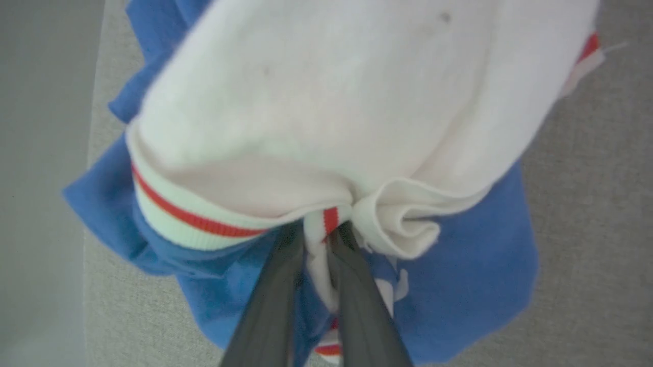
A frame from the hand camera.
point <583, 100> distance to camera (centimetres):
9.9
point <547, 297> camera depth (centimetres):
10.4
depth reading for point <566, 166> (centimetres):
10.1
